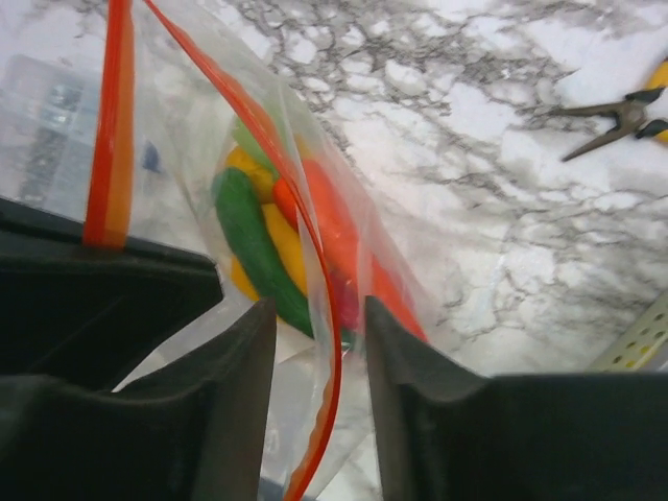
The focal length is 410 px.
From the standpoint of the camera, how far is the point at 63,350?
0.111 metres

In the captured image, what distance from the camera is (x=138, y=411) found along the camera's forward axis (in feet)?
0.149

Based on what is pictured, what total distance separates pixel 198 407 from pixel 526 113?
0.355 m

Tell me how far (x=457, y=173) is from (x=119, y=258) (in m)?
0.287

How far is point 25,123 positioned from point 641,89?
0.520 m

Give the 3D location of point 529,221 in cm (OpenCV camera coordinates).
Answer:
(15.9, -2.6, 33.7)

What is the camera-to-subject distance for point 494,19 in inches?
13.35

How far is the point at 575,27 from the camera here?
33.3cm

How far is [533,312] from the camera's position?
337 millimetres

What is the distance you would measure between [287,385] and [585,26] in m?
0.390

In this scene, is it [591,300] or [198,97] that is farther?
[198,97]

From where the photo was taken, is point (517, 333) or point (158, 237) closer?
point (517, 333)

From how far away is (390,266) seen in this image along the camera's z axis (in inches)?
13.52

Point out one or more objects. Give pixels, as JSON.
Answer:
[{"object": "zipper strip", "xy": [332, 356]}]

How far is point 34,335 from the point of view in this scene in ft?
0.338

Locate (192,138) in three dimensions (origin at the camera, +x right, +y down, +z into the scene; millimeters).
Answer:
(-127, -101, 360)

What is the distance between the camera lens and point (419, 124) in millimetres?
345
